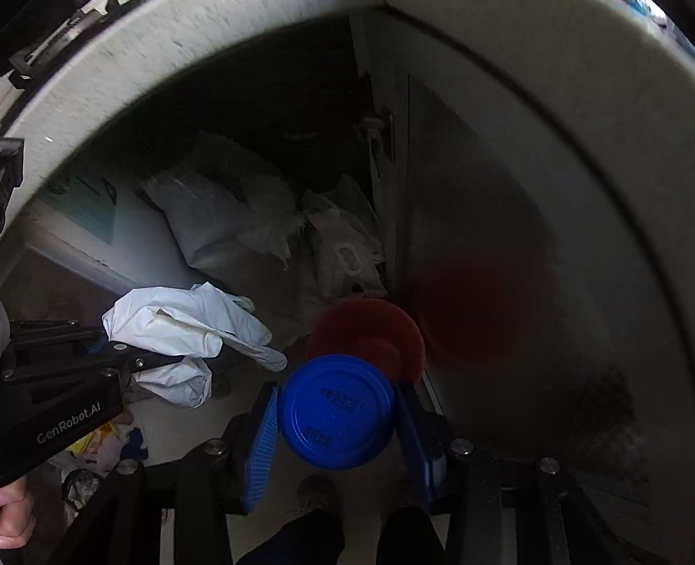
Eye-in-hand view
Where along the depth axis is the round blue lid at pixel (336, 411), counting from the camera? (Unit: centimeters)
10.5 centimeters
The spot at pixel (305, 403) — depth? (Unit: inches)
4.2 inches
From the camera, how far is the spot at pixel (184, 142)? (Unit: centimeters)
34.2 centimeters
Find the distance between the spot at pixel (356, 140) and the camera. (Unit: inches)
17.2 inches
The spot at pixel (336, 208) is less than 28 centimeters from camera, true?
no
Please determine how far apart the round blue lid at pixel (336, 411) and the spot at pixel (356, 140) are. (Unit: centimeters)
42.9 centimeters
